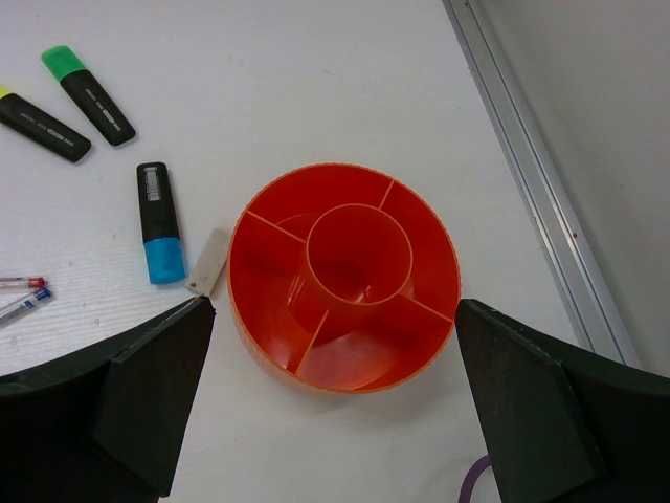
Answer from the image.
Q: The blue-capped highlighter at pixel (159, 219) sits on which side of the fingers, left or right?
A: Left
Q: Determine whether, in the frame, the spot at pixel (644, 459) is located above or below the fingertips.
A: Below
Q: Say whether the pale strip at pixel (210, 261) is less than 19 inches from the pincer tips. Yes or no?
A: Yes
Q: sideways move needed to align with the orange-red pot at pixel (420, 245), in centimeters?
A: Right: 6.3 centimeters
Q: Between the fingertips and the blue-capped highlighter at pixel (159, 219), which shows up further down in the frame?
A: The fingertips
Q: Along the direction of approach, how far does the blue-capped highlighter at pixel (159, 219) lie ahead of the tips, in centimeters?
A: 14.5 centimeters
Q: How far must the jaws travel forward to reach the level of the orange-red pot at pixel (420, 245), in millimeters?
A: 115 millimeters
